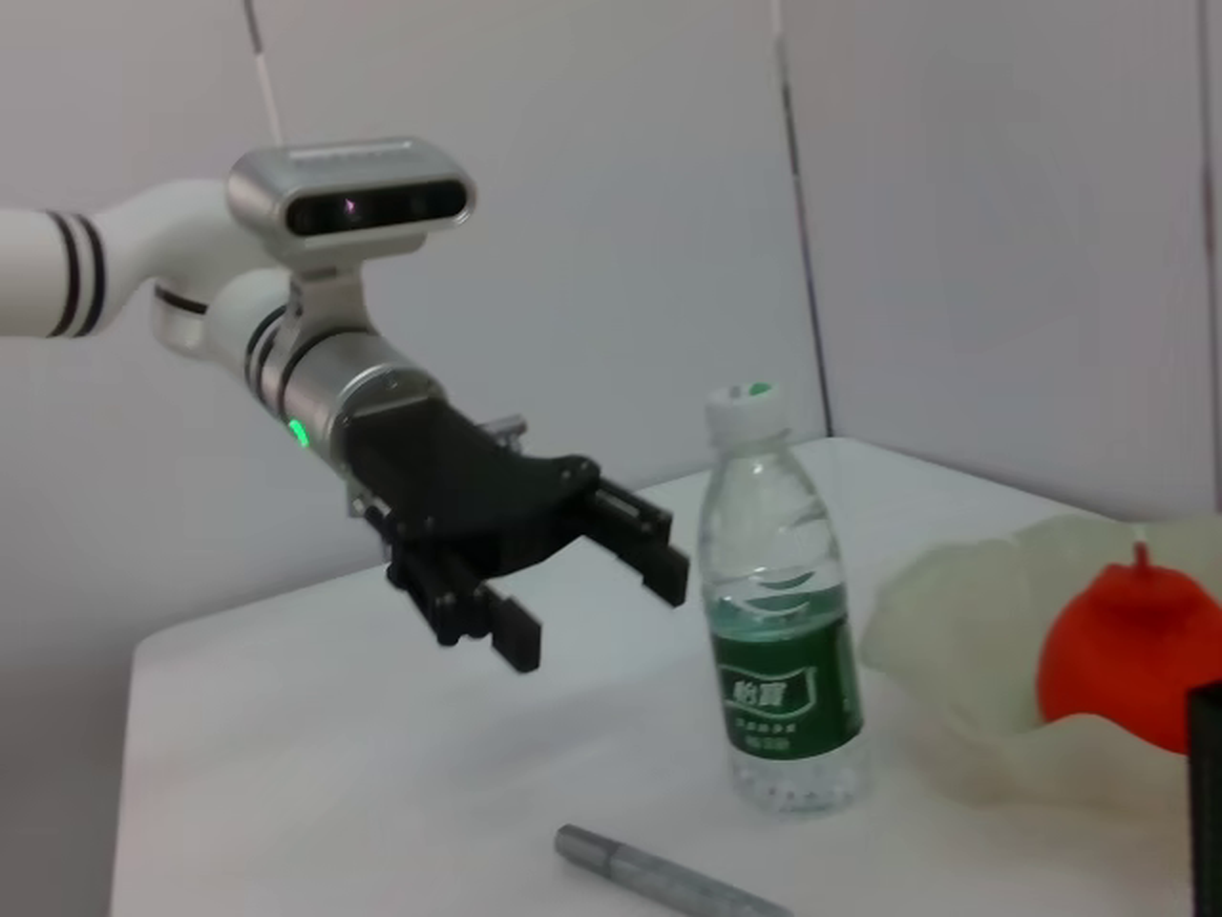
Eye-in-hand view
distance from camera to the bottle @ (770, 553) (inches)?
The camera is 17.9 inches from the bottle @ (770, 553).
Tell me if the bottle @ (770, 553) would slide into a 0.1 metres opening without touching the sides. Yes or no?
yes
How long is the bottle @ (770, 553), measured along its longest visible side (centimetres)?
Probably 17.9 centimetres.
